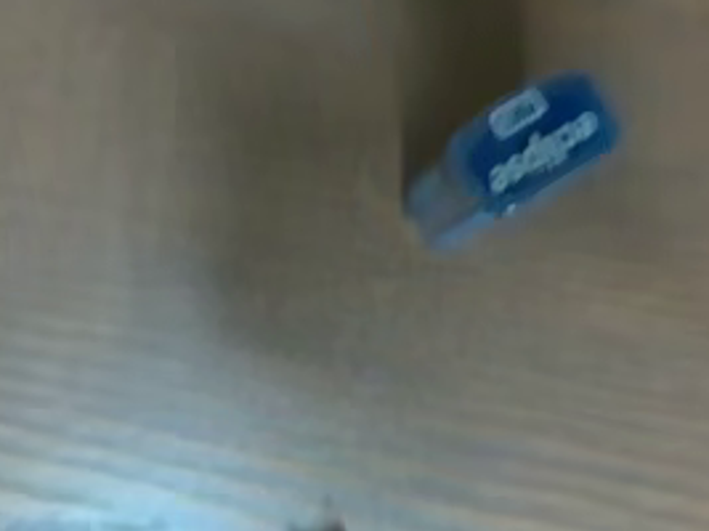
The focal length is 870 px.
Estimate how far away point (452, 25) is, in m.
0.278
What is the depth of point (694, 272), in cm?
27.1
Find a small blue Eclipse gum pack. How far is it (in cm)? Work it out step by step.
Position in the image: (519, 152)
Opposite edges: (479, 118), (532, 198)
Span in the image = sqrt((532 - 479)^2 + (198 - 118)^2) = 96 px
Physical span: about 2.1 cm
Depth = focal length * physical span / span in the image = 870 * 2.1 / 96 = 19.0 cm
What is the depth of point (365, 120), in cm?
27.1
